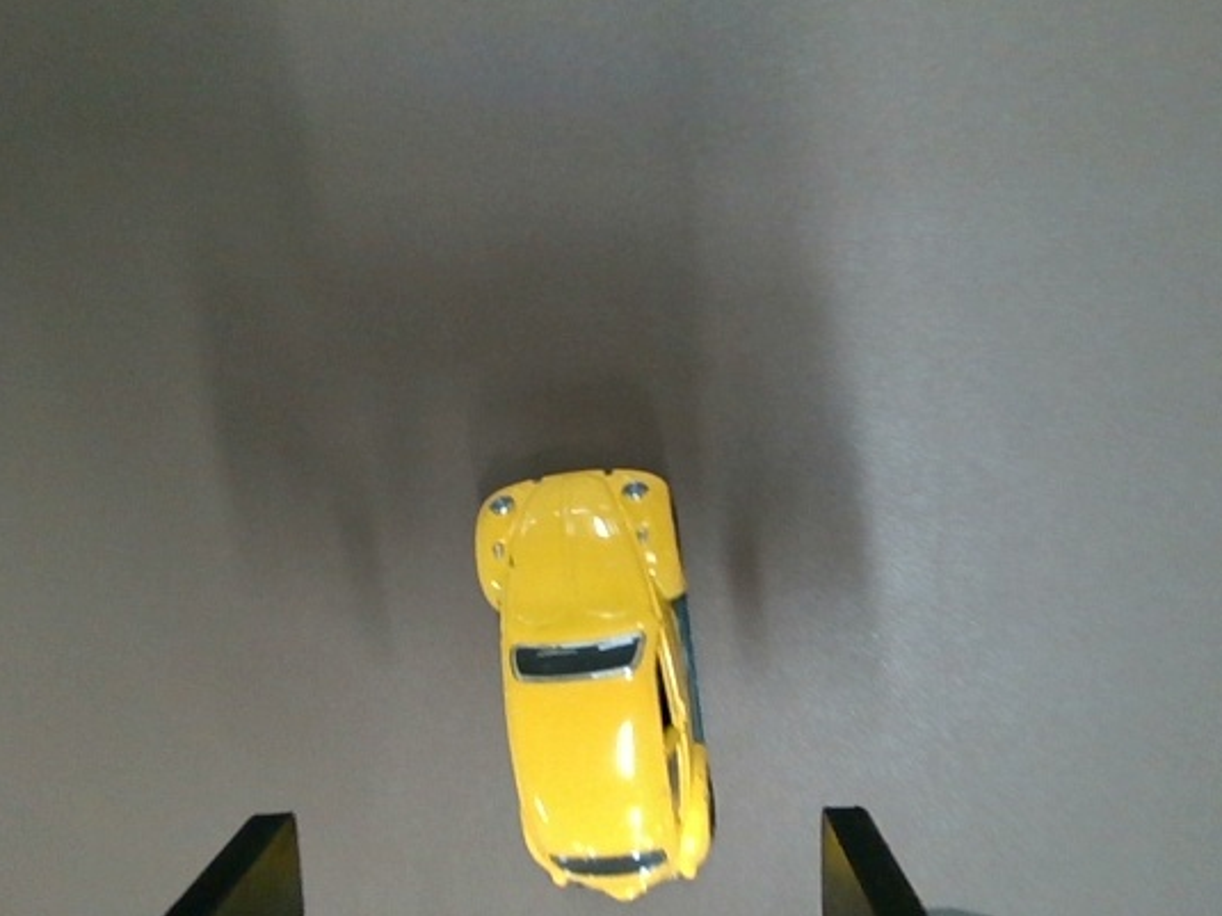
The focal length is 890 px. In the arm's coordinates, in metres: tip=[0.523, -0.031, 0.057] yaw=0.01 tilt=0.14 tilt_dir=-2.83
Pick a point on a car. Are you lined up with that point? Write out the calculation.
Car: pixel (592, 679)
Going straight down, the gripper lands at: (580, 775)
Error right in the image: about 0.003 m
Error up in the image: about 0.021 m
Image right, in the arm's axes = (cos(yaw), sin(yaw)) = (cos(0.01), sin(0.01)) = (1.000, 0.010)
Image up, in the arm's axes = (-sin(yaw), cos(yaw)) = (-0.010, 1.000)
Move = error right * image right + error up * image up = 0.003 * (1.000, 0.010) + 0.021 * (-0.010, 1.000) = (0.003, 0.021) m
New position = tip + move = (0.523, -0.031) + (0.003, 0.021) = (0.526, -0.010) m
Length of the move = sqrt(0.003^2 + 0.021^2) = 0.021 m
Lined up (within 0.02 m)? 0.021 >= 0.02, so no
